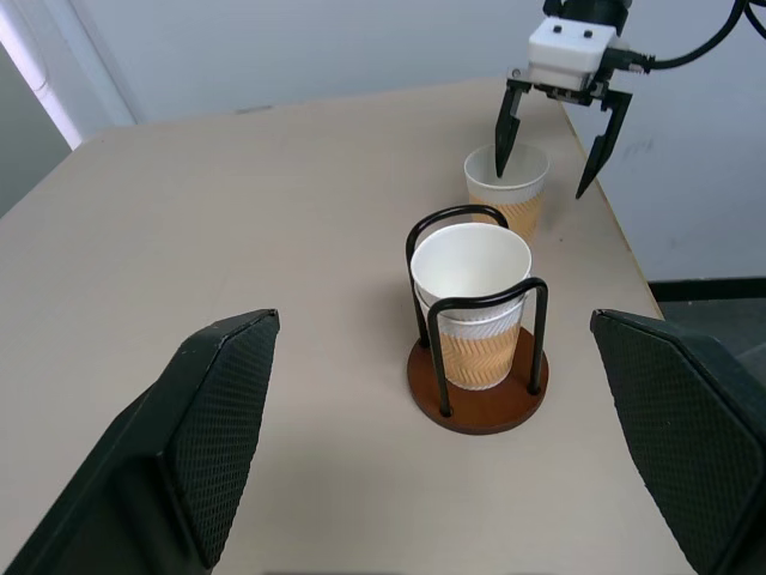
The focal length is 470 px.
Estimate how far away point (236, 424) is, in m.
0.08
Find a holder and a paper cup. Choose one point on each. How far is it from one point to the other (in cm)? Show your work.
Holder: at (500, 407), depth: about 31.4 cm
Paper cup: at (515, 192), depth: about 37.9 cm
Gap across the image: about 16.0 cm
Depth gap = 37.9 - 31.4 = 6.5 cm
Straight-line distance = sqrt(gap across the image^2 + depth gap^2) = sqrt(16.0^2 + 6.5^2) = 17.3 cm
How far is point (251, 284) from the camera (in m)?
0.45
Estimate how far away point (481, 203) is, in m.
0.40
